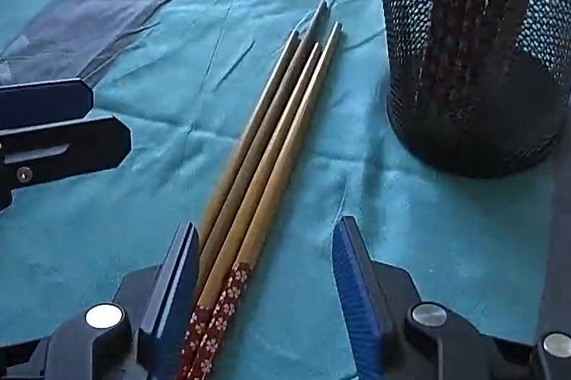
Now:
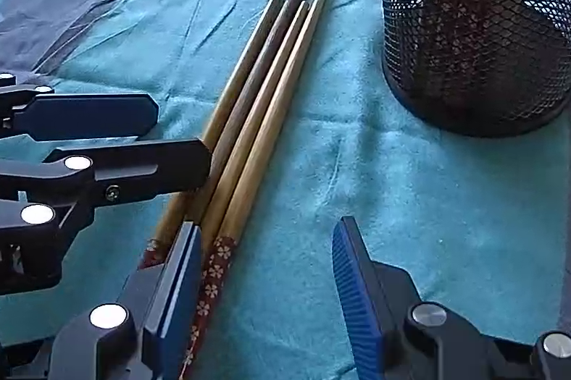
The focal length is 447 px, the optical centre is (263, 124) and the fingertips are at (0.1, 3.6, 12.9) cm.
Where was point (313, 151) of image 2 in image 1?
[322, 186]
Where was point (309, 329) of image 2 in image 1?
[314, 343]
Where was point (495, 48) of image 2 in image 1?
[488, 96]
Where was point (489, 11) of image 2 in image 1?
[483, 63]
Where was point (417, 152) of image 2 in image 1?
[414, 189]
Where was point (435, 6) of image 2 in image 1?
[434, 57]
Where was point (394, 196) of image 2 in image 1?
[392, 229]
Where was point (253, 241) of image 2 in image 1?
[267, 266]
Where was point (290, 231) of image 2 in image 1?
[300, 257]
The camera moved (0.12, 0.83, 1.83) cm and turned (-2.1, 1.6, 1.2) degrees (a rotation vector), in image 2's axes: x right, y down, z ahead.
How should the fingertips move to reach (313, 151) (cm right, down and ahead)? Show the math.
Match in image 1: (322, 186)
Lens distortion: too large to triangulate
Depth by eye ≈ 15.7 cm
Right of the camera = (x - centre x) · depth / focal length = (313 - 263) · 15.7 / 447 = 1.8 cm
Down from the camera = (y - centre y) · depth / focal length = (151 - 124) · 15.7 / 447 = 0.9 cm
From the fingertips = (right, down, depth) - fingertips = (1.8, 0.9, 15.7) - (0.1, 3.6, 12.9) = (1.7, -2.7, 2.8) cm
Between the fingers? no
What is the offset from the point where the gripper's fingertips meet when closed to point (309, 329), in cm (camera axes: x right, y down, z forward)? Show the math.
Match in image 1: (314, 343)
Lens distortion: too large to triangulate
Depth by eye ≈ 11.6 cm
Right of the camera ≈ 1.3 cm
Down from the camera ≈ 5.8 cm
From the fingertips = (right, down, depth) - fingertips = (1.3, 5.8, 11.6) - (0.1, 3.6, 12.9) = (1.2, 2.2, -1.3) cm
Between the fingers? maybe
